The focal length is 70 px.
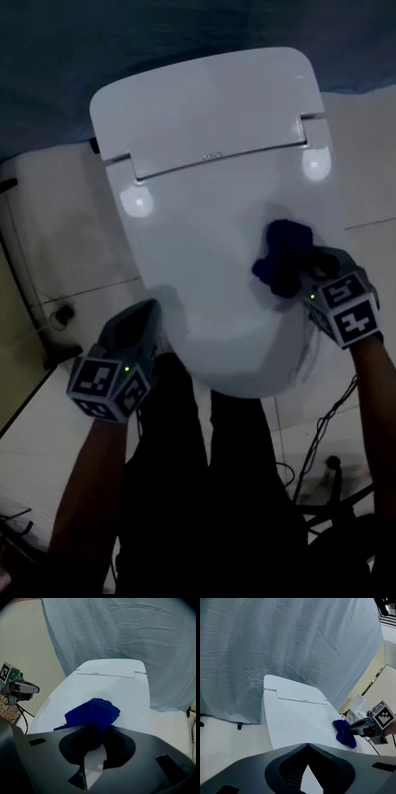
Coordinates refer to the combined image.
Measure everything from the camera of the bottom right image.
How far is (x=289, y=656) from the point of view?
45.9cm

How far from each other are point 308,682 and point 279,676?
0.803 feet

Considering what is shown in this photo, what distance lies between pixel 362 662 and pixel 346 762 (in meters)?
1.22

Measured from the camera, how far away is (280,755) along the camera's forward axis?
61mm

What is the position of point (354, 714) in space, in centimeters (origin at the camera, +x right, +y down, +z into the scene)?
(106.5, 34.2, 112.3)

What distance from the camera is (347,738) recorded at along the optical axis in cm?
21.9

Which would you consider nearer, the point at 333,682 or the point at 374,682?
the point at 333,682

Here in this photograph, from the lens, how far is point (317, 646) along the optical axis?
46.1 cm

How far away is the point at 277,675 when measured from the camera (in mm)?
505

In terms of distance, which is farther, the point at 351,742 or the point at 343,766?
the point at 351,742

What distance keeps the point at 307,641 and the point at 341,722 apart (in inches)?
20.15

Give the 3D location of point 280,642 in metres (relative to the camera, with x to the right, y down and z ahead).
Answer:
(-0.109, -0.313, 0.395)

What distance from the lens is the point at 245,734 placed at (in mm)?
511

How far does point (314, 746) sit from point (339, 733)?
0.23m

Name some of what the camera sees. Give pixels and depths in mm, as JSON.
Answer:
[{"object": "pale grey-blue sheet", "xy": [284, 638], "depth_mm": 388}]

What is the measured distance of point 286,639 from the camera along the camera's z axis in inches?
15.52

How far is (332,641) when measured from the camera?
46.4 cm

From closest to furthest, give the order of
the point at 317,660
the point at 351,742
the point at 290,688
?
the point at 351,742 → the point at 290,688 → the point at 317,660
